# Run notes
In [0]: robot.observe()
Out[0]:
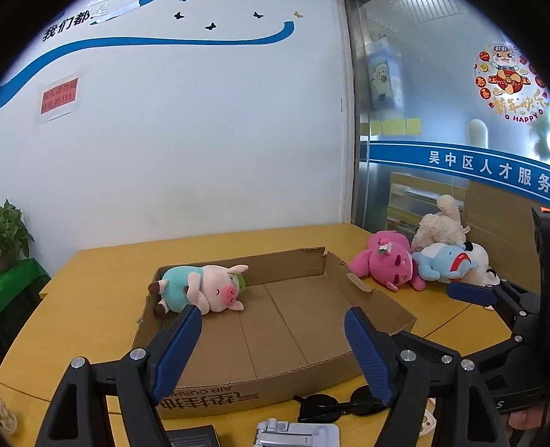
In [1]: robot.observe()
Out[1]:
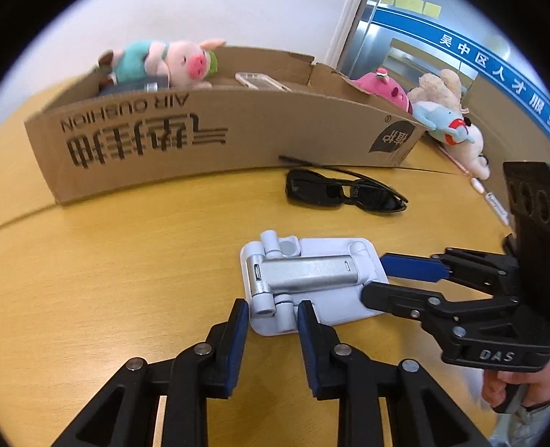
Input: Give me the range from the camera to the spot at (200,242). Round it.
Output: 15 cm
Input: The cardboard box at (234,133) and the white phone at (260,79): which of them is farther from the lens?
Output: The white phone
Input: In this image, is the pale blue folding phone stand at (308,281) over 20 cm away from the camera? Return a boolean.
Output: False
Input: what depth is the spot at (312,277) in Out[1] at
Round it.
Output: 13 cm
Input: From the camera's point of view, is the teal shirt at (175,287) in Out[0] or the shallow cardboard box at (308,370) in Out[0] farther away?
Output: The teal shirt
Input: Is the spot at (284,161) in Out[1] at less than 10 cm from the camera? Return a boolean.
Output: False
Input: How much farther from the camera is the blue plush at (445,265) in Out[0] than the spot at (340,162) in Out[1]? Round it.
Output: 22 cm
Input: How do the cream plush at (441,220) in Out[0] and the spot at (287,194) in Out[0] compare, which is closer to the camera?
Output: The cream plush at (441,220) in Out[0]
